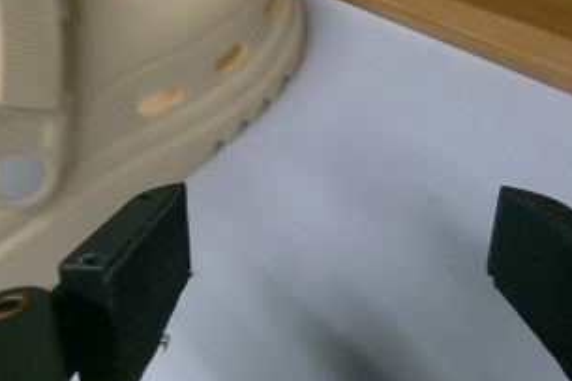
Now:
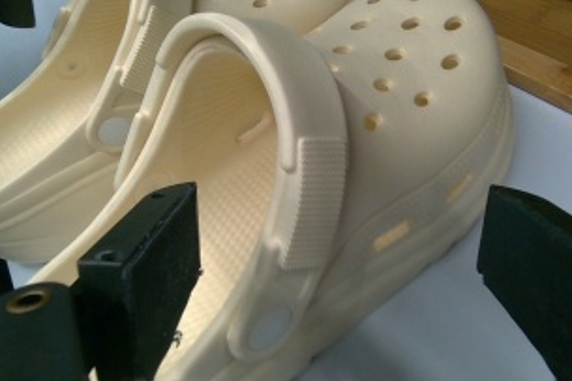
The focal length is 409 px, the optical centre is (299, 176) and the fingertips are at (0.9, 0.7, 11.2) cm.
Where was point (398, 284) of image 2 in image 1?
[189, 158]
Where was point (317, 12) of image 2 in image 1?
out of view
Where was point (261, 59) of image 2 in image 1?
out of view
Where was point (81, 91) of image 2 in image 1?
out of view
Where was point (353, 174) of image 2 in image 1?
[83, 28]
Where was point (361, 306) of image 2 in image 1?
[149, 175]
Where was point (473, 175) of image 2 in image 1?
[248, 52]
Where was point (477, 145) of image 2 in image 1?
[242, 20]
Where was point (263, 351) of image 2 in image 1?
[16, 201]
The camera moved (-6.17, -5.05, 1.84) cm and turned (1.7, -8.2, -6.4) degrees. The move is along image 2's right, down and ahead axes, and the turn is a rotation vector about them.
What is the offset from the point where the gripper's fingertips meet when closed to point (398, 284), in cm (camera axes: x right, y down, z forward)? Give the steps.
Match in image 1: (189, 158)
Lens distortion: small
Without the rotation = (189, 158) rotated by (-1.7, 8.2, 6.4) degrees = (252, 162)
Disparity in x = 252 - 398 = -146 px
Pixels from centre = 252 - 299 = -47 px
Depth = (focal length · move right - pixels from centre · move ahead) / disparity = (409 · (-6.17) - (-47) · 1.84) / (-146) = (-2523.53 - (-86.48)) / (-146) = -2437.05 / (-146) = 16.7 cm
Right of the camera = (x - centre x) · depth / focal length = (398 - 299) · 16.7 / 409 = 4.0 cm
Down from the camera = (y - centre y) · depth / focal length = (284 - 176) · 16.7 / 409 = 4.4 cm
Offset = (right, down, depth) - fingertips = (4.0, 4.4, 16.7) - (0.9, 0.7, 11.2) = (3.1, 3.7, 5.5) cm
Would the fingertips close on that exact spot? no
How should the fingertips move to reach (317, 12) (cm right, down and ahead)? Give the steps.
Match in image 1: out of view, so can't triangulate
Depth ≈ 22.0 cm
Right of the camera = (x - centre x) · depth / focal length = (317 - 299) · 22.0 / 409 = 1.0 cm
Down from the camera = (y - centre y) · depth / focal length = (12 - 176) · 22.0 / 409 = -8.8 cm
Offset = (right, down, depth) - fingertips = (1.0, -8.8, 22.0) - (0.9, 0.7, 11.2) = (0.1, -9.5, 10.8) cm
Would the fingertips close on that exact spot? no
